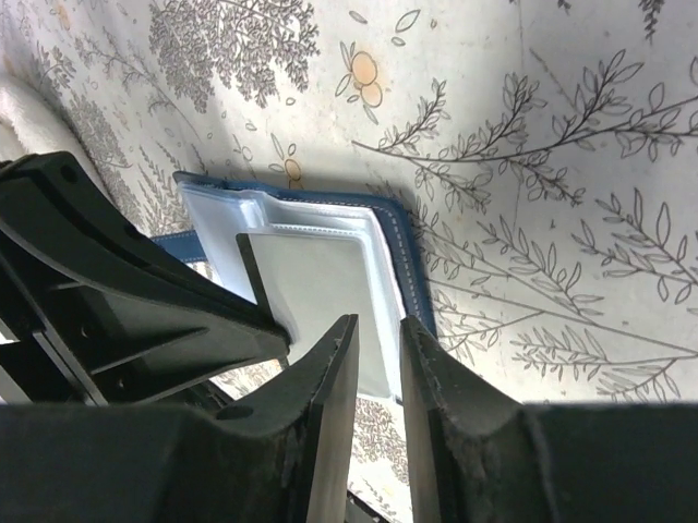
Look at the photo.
### Checking: how far is the spot at pixel <349, 495> from my camera right now? Report lengths in mm.
323mm.

### Checking: how far is the spot at pixel <529, 100> from my camera right now? Report lengths in mm.
110mm.

### Checking: how far is the spot at pixel <557, 160> from my camera right now? Report lengths in mm.
111mm.

### Checking: how far is the spot at pixel <134, 313> from my camera right now? Report lengths in mm.
195mm.

### Checking: how far is the spot at pixel <647, 271> from my camera right now? Report lengths in mm.
107mm.

